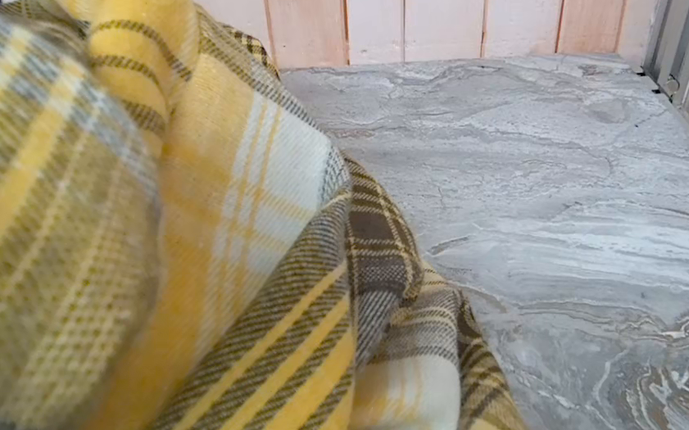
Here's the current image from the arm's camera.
Which lies at the greater depth: the spot at pixel (x=586, y=159) or the spot at pixel (x=536, y=328)?
the spot at pixel (x=586, y=159)

I need to know: is the spot at pixel (x=6, y=56) nearer the camera than the spot at pixel (x=445, y=115) is? Answer yes or no.
yes

distance camera the spot at pixel (x=642, y=148)
0.347 meters

Checking: how far is the spot at pixel (x=474, y=396) from my camera right now?
0.174 meters

Estimate how far from the lens the spot at pixel (x=425, y=160) is.
0.357 meters

